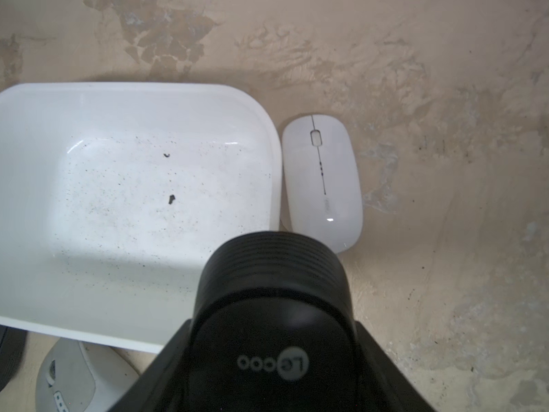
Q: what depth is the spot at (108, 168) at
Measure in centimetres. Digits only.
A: 23.4
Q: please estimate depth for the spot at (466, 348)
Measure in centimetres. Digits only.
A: 18.5
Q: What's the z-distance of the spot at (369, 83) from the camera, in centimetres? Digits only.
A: 21.0
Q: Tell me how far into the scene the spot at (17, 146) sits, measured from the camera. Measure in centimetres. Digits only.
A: 20.0
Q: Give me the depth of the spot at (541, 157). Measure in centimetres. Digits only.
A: 18.8
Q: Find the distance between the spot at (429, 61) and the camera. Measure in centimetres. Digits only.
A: 20.5
